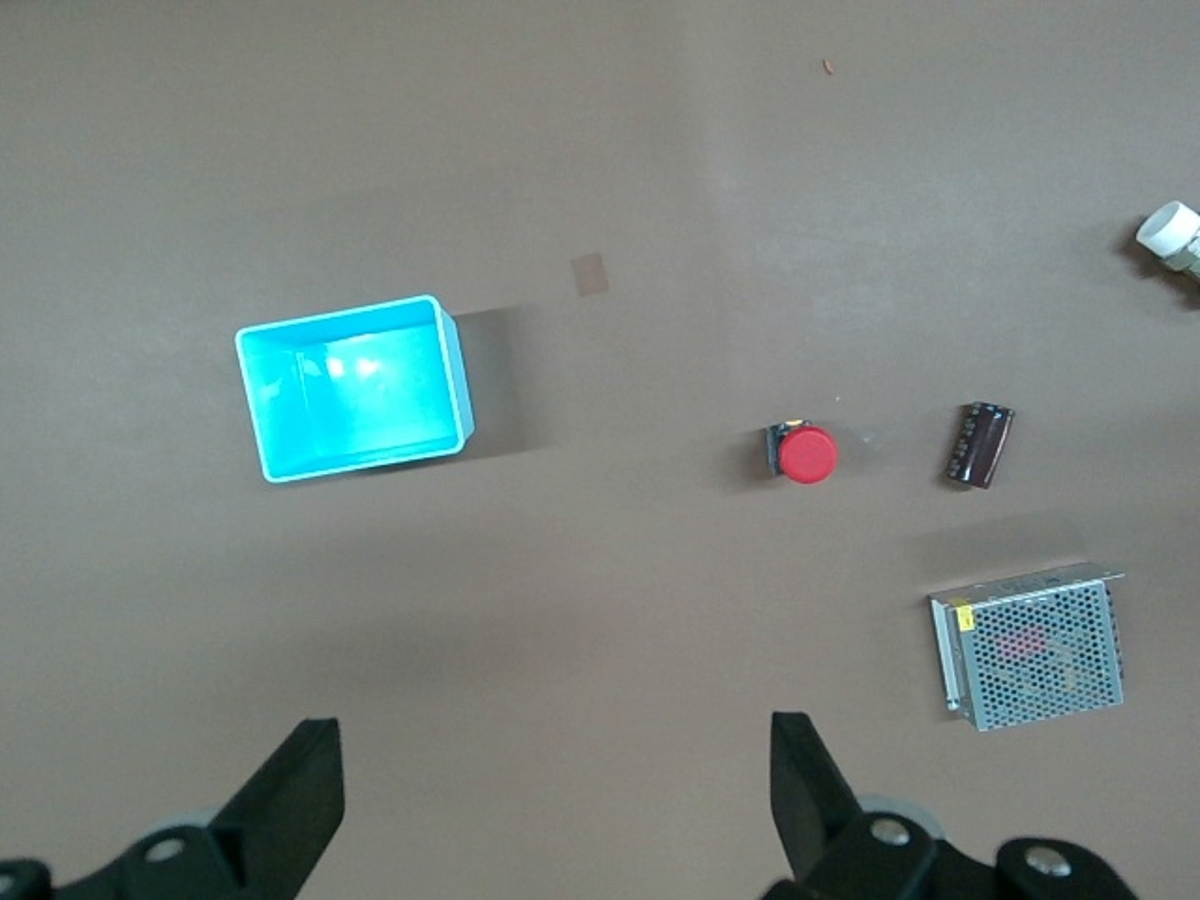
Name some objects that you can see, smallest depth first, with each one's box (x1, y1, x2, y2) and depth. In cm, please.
red push button: [778, 426, 838, 484]; 48.5 cm
metal power supply: [930, 562, 1123, 731]; 53.4 cm
blue plastic bin: [236, 296, 474, 482]; 56.3 cm

